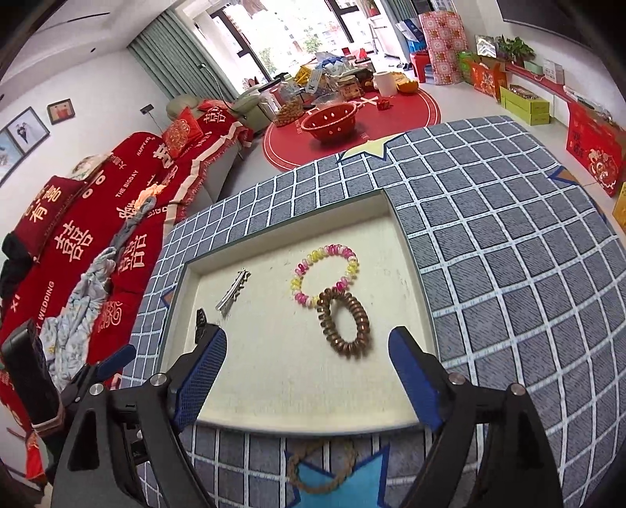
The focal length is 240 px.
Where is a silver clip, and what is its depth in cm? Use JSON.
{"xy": [231, 295], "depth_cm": 27.9}
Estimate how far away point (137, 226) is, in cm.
103.5
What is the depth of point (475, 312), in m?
0.156
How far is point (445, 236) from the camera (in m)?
0.204
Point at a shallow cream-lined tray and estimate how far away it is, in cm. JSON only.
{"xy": [281, 380], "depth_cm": 19.8}
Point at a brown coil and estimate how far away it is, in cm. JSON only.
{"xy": [355, 348], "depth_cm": 18.0}
